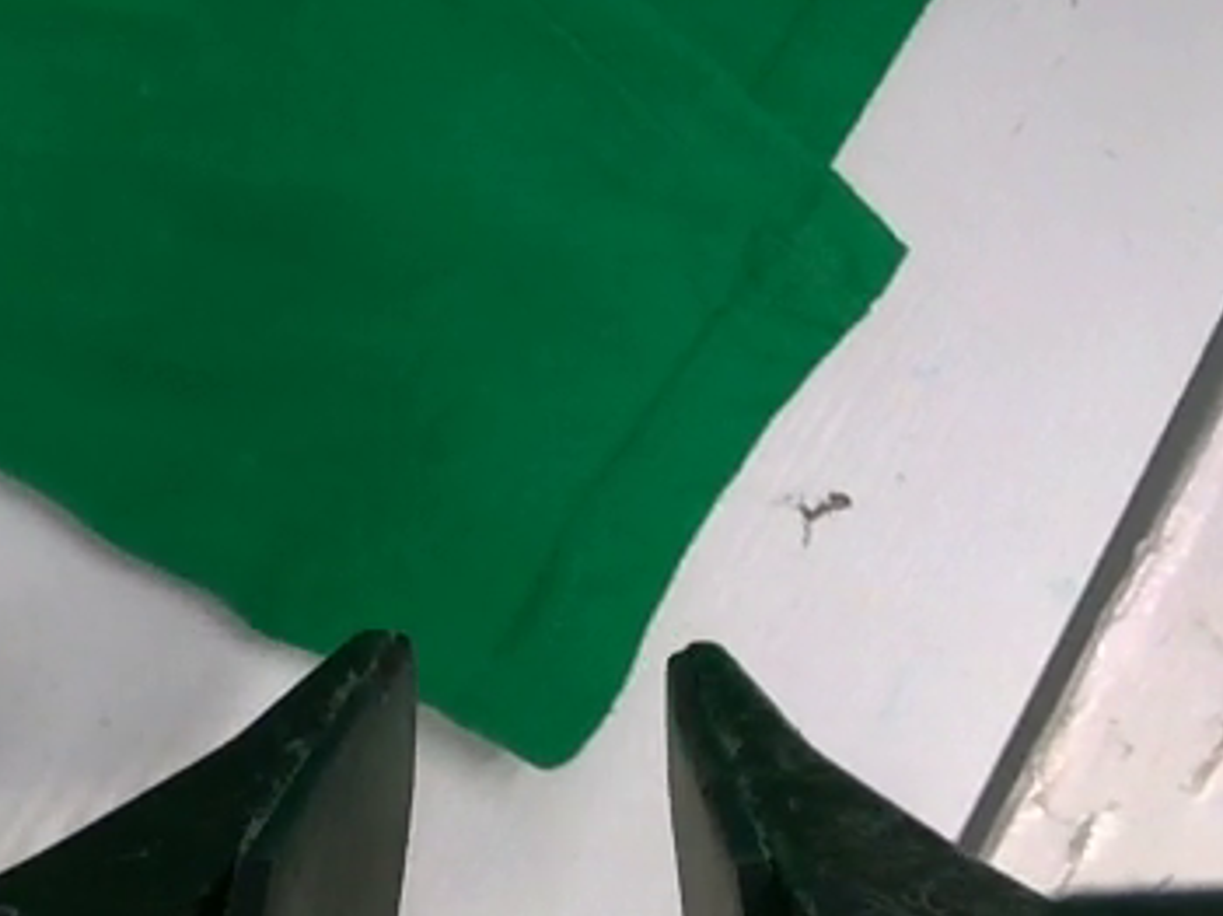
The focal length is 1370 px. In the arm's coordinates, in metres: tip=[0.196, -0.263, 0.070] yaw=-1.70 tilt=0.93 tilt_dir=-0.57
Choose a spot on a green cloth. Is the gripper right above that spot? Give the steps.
Green cloth: pixel (274, 89)
Going straight down, the gripper lands at: (350, 591)
Offset right in the image ≈ -0.010 m
Offset up in the image ≈ 0.071 m
Image right, in the arm's axes = (cos(yaw), sin(yaw)) = (cos(-1.70), sin(-1.70)) = (-0.129, -0.992)
Image up, in the arm's axes = (-sin(yaw), cos(yaw)) = (0.992, -0.129)
Move = offset right * image right + offset up * image up = -0.010 * (-0.129, -0.992) + 0.071 * (0.992, -0.129) = (0.072, 0.001) m
Target = tip + move = (0.196, -0.263) + (0.072, 0.001) = (0.268, -0.262) m
Distance to move = sqrt(0.072^2 + 0.001^2) = 0.072 m
Lined up (within 0.02 m)? 0.072 >= 0.02, so no
